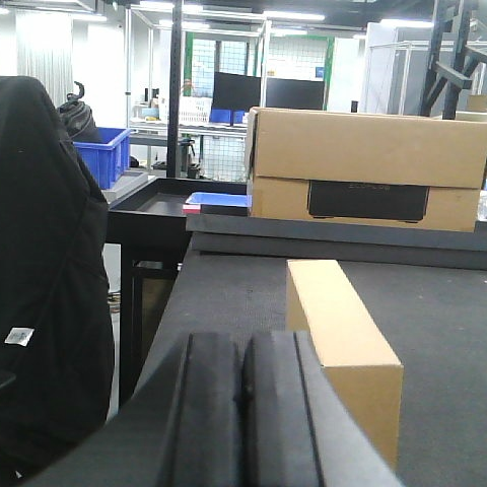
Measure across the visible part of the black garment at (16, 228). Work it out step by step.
Actual size ≈ 70.2 cm
Edges: (16, 77), (16, 459)
Size in the image = 459 - 77 = 382 px
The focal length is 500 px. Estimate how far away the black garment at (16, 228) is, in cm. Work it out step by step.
Depth = focal length * actual size / size in the image = 500 * 70.2 / 382 = 91.9 cm
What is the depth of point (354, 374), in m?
0.332
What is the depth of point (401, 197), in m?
1.041
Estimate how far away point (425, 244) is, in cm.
102.7
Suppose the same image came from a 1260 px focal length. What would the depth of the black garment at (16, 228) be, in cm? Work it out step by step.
Depth = focal length * actual size / size in the image = 1260 * 70.2 / 382 = 231.5 cm
